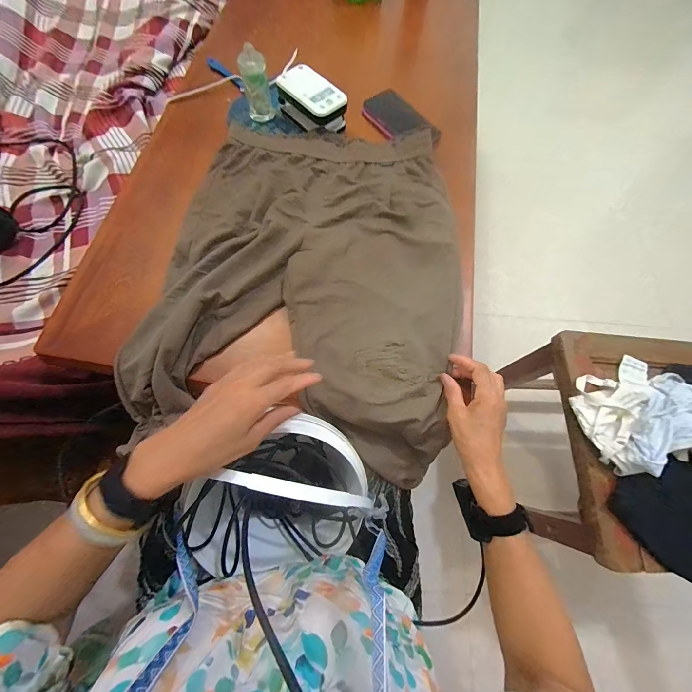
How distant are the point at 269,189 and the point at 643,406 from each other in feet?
2.290

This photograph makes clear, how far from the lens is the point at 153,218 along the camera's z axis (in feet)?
1.675

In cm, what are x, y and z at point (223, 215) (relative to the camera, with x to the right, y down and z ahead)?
(-19.9, -21.2, 49.4)

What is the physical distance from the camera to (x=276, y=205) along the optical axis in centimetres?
49.8

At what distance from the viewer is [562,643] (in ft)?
0.937

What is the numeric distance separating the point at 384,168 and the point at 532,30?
197.8 cm

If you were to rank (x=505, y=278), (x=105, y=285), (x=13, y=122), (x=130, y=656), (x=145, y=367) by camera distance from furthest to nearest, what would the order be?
(x=505, y=278)
(x=13, y=122)
(x=105, y=285)
(x=145, y=367)
(x=130, y=656)

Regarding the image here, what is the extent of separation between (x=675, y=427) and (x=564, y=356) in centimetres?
16.6

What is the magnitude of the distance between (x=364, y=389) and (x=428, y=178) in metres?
0.402

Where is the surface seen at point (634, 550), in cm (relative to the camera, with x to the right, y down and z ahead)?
(40.9, 29.0, 43.2)

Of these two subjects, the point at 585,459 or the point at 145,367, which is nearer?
the point at 145,367

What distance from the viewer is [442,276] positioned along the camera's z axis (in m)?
0.479

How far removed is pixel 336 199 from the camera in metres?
0.523

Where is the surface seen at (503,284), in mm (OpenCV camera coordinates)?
(562, -220, 1086)

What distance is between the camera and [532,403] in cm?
92.4

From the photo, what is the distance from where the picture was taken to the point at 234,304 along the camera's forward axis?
448 mm

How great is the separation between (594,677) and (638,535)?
0.618 m

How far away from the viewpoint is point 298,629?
25.0 cm

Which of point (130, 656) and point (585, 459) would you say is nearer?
point (130, 656)

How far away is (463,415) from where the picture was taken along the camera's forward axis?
367mm

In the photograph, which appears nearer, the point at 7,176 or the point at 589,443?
the point at 589,443

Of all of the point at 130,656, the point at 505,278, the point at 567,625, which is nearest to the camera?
the point at 130,656

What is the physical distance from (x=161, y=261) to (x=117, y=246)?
0.066 metres
